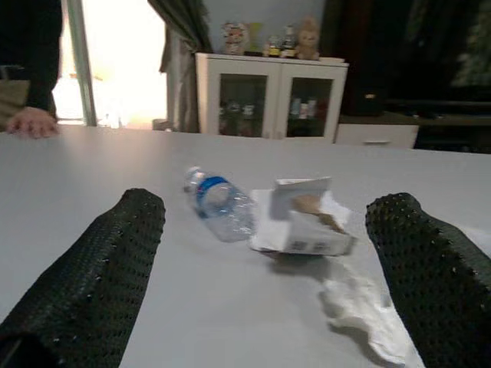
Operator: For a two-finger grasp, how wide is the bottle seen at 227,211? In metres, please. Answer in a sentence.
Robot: To grasp the bottle seen at 227,211, the gripper must open about 0.061 m.
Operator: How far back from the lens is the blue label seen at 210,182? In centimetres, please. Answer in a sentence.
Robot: The blue label seen at 210,182 is at a depth of 40.0 cm.
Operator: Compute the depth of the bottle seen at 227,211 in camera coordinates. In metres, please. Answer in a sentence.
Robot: The distance from the camera to the bottle seen at 227,211 is 0.417 m.
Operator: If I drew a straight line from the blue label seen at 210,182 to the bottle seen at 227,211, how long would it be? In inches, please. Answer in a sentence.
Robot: Between the blue label seen at 210,182 and the bottle seen at 227,211, the distance is 1.9 in.
